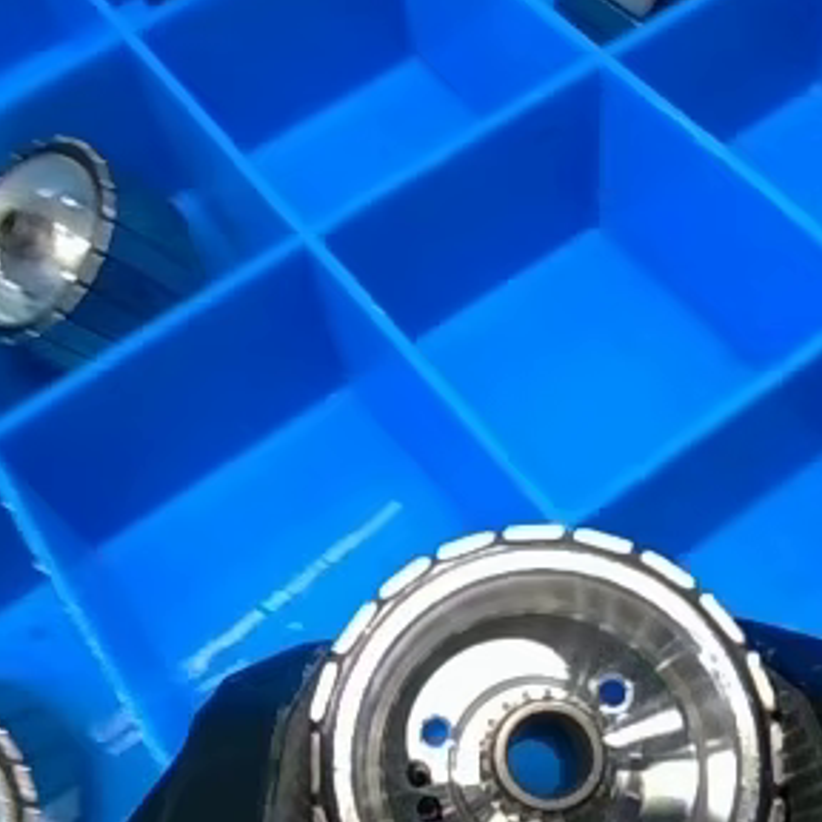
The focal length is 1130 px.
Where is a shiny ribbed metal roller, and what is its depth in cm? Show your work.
Position in the image: (552, 814)
Endpoints: (317, 780), (779, 762)
Size in the image = sqrt((779 - 317)^2 + (780 - 762)^2) = 462 px
Real size ≈ 3.6 cm
Depth = focal length * real size / size in the image = 1130 * 3.6 / 462 = 8.8 cm
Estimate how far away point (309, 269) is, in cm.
15.4
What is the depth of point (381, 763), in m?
0.091
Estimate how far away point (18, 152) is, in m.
0.173
